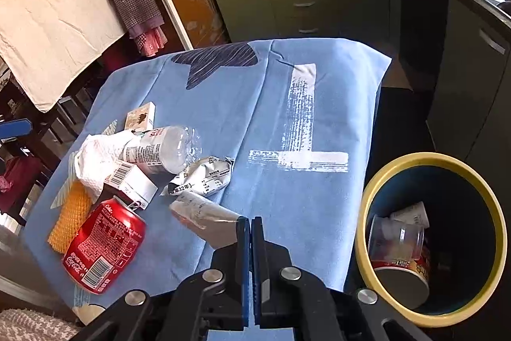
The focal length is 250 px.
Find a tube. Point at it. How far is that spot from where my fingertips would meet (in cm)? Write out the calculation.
Where the fingertips would meet: at (246, 235), depth ~ 12.9 cm
Tube: at (208, 219), depth ~ 15.2 cm
Forward = object depth - fingertip depth = 15.2 - 12.9 = 2.3 cm
Right of the fingertips ~ -2.4 cm
Down from the fingertips ~ -0.4 cm
Distance = sqrt(forward**2 + right**2 + down**2) = sqrt(2.3**2 + (-2.4)**2 + (-0.4)**2) = 3.3 cm
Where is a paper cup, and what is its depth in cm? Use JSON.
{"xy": [405, 277], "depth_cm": 28.5}
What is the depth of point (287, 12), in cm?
150.6
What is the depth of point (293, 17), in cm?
152.9
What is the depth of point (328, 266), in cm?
19.9
